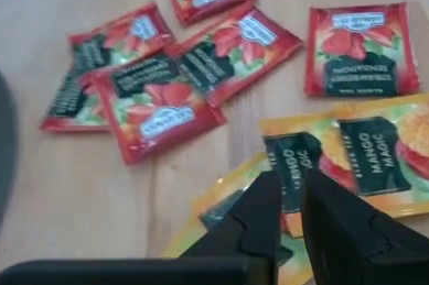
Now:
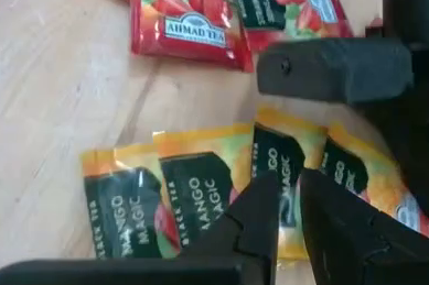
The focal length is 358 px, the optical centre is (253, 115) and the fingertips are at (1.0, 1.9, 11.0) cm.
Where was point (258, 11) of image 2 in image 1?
[208, 74]
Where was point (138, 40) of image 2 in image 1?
[128, 154]
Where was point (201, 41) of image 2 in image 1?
[174, 125]
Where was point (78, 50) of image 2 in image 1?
[96, 185]
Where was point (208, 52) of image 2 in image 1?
[184, 129]
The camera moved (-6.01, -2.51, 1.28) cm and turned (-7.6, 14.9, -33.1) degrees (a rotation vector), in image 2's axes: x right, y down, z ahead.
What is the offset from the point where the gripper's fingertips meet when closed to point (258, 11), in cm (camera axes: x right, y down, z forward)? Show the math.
Same point in image 1: (208, 74)
Lens distortion: small
Corrected for the turn = (208, 74) rotated by (7.6, -14.9, 33.1) degrees = (158, -24)
Disparity in x = 158 − 258 = -100 px
Pixels from centre = 158 − 253 = -95 px
Depth = (focal length × move right − pixels from centre × move ahead) / disparity = (358 × (-6.01) − (-95) × 1.28) / (-100) = (-2151.58 − (-121.6)) / (-100) = -2029.98 / (-100) = 20.3 cm
Right of the camera = (x − centre x) × depth / focal length = (258 − 253) × 20.3 / 358 = 0.3 cm
Down from the camera = (y − centre y) × depth / focal length = (11 − 115) × 20.3 / 358 = -5.9 cm
From the fingertips = (right, down, depth) − fingertips = (0.3, -5.9, 20.3) − (1.0, 1.9, 11.0) = (-0.7, -7.8, 9.3) cm
If I closed now, would that point be between the fingertips? no
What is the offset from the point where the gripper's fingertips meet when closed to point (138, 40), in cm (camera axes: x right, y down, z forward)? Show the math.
Same point in image 1: (128, 154)
Lens distortion: small
Corrected for the turn = (128, 154) rotated by (7.6, -14.9, 33.1) degrees = (27, -4)
Disparity in x = 27 − 138 = -111 px
Pixels from centre = 27 − 253 = -226 px
Depth = (focal length × move right − pixels from centre × move ahead) / disparity = (358 × (-6.01) − (-226) × 1.28) / (-111) = (-2151.58 − (-289.28)) / (-111) = -1862.3 / (-111) = 16.8 cm
Right of the camera = (x − centre x) × depth / focal length = (138 − 253) × 16.8 / 358 = -5.4 cm
Down from the camera = (y − centre y) × depth / focal length = (40 − 115) × 16.8 / 358 = -3.5 cm
From the fingertips = (right, down, depth) − fingertips = (-5.4, -3.5, 16.8) − (1.0, 1.9, 11.0) = (-6.4, -5.4, 5.8) cm
If I closed now, would that point be between the fingertips? no
